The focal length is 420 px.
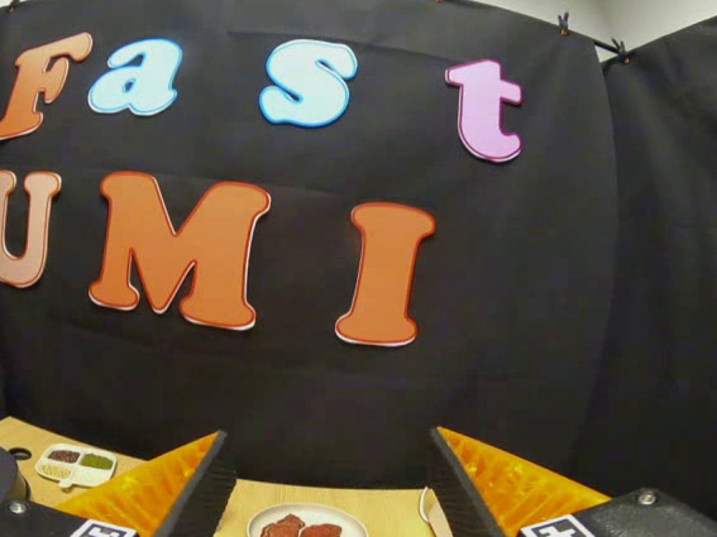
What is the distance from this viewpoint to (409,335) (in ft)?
2.552

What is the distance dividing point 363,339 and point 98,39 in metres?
0.994

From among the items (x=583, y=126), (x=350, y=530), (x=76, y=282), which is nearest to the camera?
(x=350, y=530)

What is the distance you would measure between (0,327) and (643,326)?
1493mm

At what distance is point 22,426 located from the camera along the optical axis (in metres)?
0.650

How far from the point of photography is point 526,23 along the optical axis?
83.5 centimetres

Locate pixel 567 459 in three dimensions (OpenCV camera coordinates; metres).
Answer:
(0.537, 0.548, 0.825)

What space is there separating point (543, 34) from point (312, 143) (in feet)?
2.439

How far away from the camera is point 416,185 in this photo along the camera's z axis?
30.67 inches

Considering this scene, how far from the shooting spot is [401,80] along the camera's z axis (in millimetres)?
775

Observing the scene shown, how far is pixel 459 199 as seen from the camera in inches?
31.11

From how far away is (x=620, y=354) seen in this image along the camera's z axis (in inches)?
31.22

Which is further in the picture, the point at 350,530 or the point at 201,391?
the point at 201,391

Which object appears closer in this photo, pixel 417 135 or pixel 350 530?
pixel 350 530

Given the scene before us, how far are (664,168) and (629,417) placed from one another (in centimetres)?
67.3

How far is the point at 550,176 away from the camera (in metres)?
0.824

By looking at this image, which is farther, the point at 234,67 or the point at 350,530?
the point at 234,67

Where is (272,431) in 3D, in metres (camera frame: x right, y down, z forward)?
(-0.168, 0.376, 0.748)

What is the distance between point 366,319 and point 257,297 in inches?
8.28

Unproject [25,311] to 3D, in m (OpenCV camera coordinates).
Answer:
(-0.739, 0.119, 0.680)

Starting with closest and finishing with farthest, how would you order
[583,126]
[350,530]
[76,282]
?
[350,530], [76,282], [583,126]

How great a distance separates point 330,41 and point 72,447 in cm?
115.1

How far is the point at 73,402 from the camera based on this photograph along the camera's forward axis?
0.698 metres
